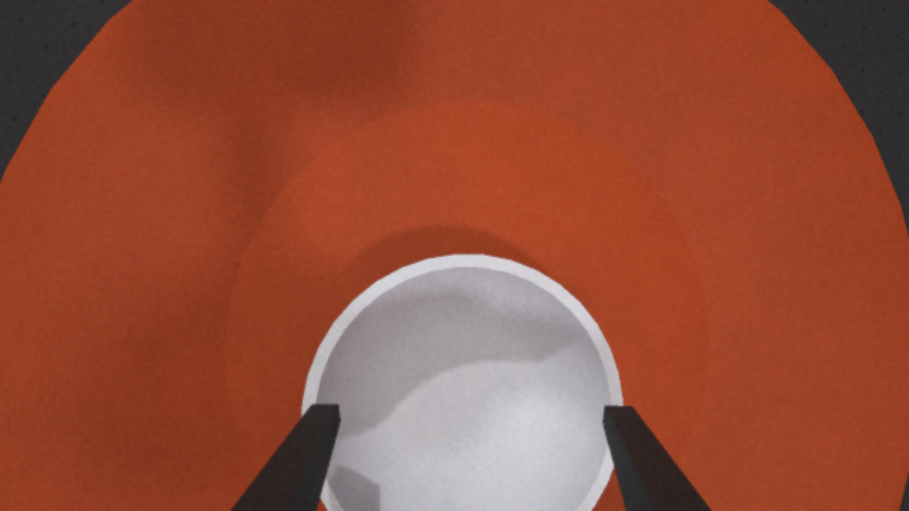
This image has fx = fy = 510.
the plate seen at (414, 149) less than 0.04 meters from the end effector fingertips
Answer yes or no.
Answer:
no
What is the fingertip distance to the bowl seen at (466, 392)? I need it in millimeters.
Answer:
25 millimeters
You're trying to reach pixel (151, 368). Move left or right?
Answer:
left
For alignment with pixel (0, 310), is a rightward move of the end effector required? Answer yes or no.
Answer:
no
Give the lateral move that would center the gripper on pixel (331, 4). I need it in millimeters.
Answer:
37 millimeters left
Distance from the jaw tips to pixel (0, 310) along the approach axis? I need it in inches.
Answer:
0.3 inches
